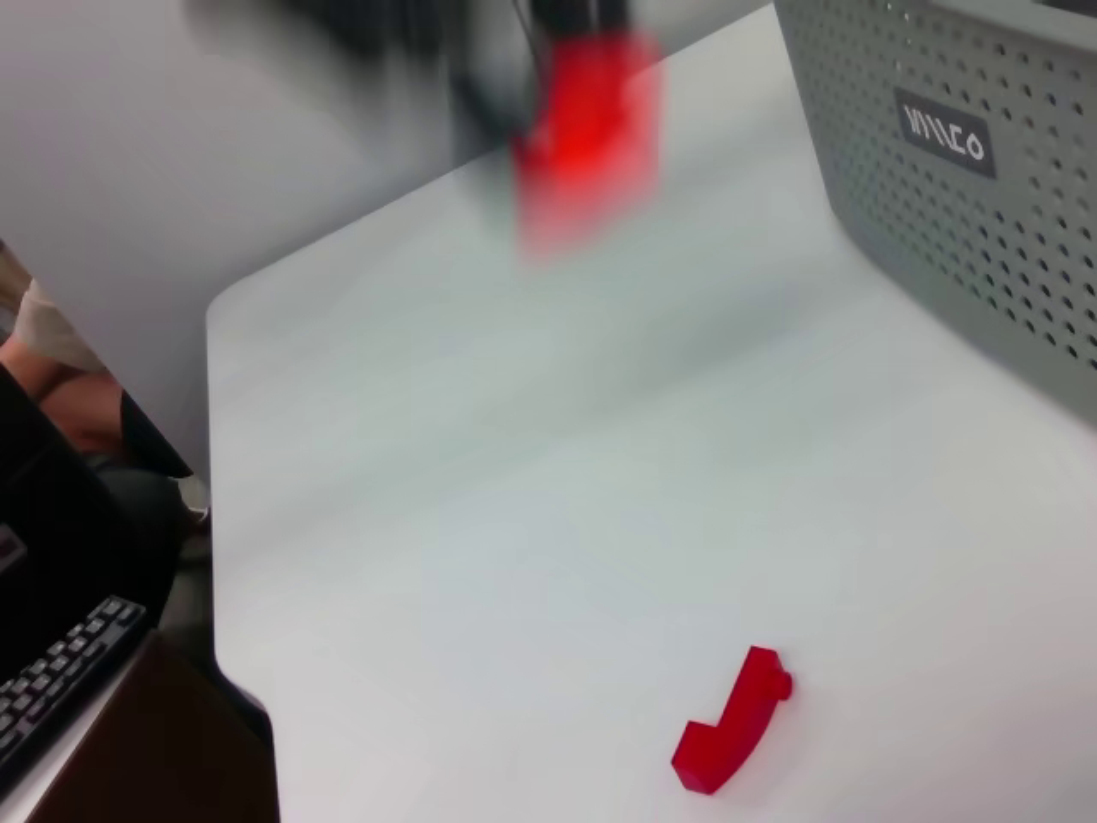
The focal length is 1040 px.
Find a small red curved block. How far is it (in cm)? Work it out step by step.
Position in the image: (710, 755)
Edges: (682, 784), (781, 664)
Size in pixels = √((781 - 682)² + (784 - 664)²) = 156 px
Physical size ≈ 5.0 cm
Distance = focal length × physical size / size in pixels = 1040 × 5.0 / 156 = 33.3 cm
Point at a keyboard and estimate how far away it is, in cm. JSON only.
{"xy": [52, 690], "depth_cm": 79.9}
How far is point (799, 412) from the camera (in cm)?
43.0
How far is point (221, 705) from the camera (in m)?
0.907
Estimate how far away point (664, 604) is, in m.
0.382
